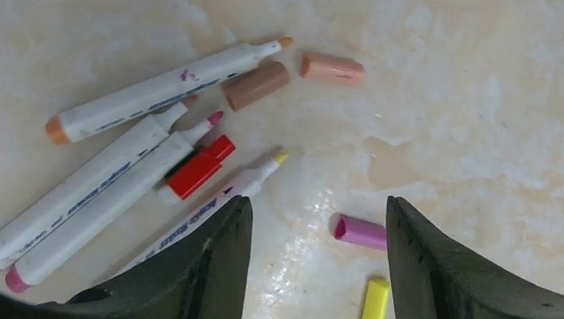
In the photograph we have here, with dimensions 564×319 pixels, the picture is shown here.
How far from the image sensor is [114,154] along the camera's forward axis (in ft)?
0.654

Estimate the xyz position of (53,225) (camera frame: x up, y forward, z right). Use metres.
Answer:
(-0.027, 0.197, -0.093)

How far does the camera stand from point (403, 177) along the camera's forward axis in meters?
0.254

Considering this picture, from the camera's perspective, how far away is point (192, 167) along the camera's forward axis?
0.207m

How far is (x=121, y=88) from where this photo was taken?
0.674ft

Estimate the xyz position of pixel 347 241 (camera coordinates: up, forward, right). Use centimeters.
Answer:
(-4.3, 24.2, 3.5)

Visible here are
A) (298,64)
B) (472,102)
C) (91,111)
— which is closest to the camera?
(91,111)

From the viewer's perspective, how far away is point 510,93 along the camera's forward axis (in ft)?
0.876

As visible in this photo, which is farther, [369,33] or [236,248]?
[369,33]

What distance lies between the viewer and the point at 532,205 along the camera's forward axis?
28.4 centimetres

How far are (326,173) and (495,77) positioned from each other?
0.389ft

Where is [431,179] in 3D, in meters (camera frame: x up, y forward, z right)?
(-0.012, 0.259, 0.085)

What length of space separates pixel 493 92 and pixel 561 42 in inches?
2.37

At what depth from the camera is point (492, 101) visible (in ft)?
0.865

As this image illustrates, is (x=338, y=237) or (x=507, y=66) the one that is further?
(x=507, y=66)

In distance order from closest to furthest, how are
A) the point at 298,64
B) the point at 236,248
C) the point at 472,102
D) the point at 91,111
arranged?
1. the point at 236,248
2. the point at 91,111
3. the point at 298,64
4. the point at 472,102

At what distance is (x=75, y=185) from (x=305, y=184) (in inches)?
4.12

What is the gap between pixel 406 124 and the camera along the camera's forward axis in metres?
0.249

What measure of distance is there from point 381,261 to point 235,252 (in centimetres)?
15.8

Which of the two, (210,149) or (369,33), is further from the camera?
(369,33)

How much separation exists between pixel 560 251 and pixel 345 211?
165 millimetres

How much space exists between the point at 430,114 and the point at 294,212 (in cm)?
9.3

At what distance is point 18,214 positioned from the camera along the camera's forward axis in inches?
7.93
